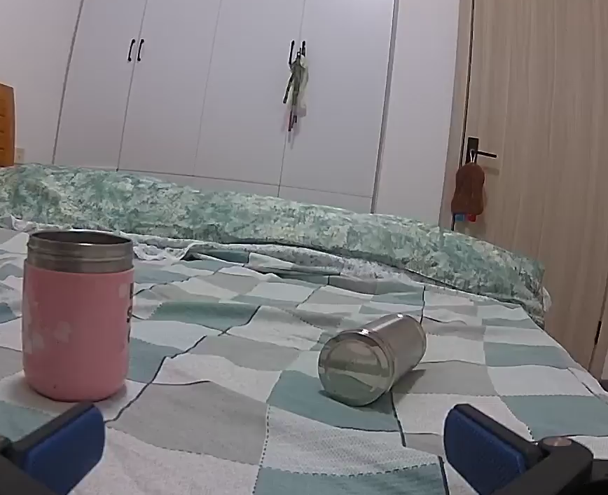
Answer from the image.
Prompt: Locate a pink cup and estimate the distance from the camera (mm).
Response: (79, 315), 320 mm

